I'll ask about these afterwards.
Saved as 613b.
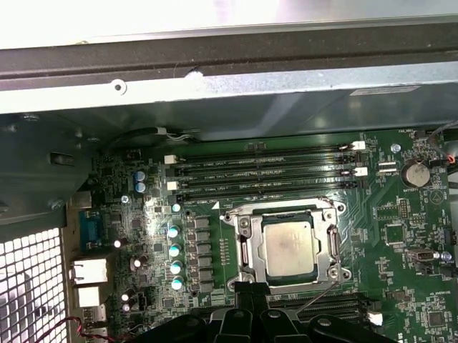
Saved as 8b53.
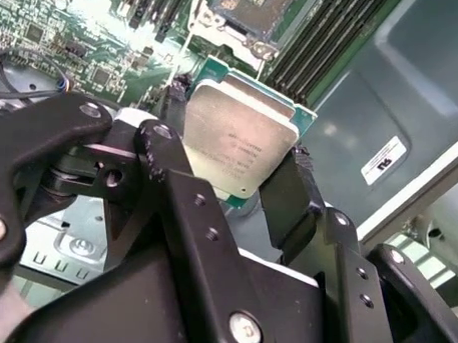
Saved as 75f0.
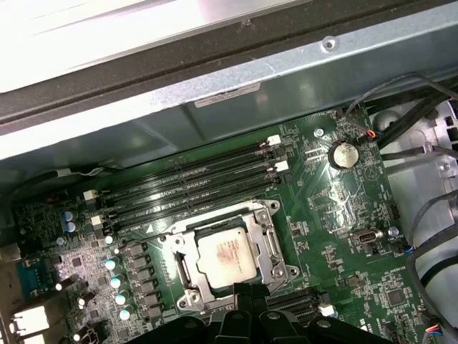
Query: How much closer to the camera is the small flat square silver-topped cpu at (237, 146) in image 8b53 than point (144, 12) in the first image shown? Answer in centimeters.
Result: 10.0
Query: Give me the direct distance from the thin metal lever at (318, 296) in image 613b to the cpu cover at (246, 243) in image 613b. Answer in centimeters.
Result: 7.4
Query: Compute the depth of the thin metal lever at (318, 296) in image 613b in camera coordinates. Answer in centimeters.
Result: 23.0
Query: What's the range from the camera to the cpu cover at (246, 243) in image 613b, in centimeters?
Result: 22.5
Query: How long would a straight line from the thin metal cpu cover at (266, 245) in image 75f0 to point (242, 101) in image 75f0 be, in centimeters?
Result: 12.5
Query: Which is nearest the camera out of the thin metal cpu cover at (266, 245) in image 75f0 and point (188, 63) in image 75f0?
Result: point (188, 63) in image 75f0
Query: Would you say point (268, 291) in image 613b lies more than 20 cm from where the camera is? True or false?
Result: False.
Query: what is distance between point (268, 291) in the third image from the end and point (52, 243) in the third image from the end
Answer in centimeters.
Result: 14.1
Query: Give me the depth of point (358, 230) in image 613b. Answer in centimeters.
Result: 23.5
